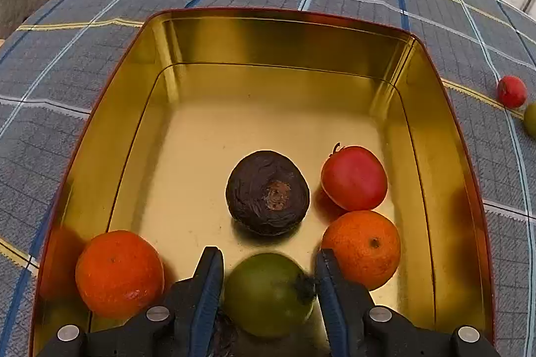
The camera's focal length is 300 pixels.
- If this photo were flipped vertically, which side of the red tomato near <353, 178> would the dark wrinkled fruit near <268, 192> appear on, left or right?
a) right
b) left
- b) left
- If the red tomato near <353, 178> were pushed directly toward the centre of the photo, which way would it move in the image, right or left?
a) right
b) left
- b) left
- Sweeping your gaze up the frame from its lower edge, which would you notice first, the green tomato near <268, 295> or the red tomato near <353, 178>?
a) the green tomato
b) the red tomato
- a) the green tomato
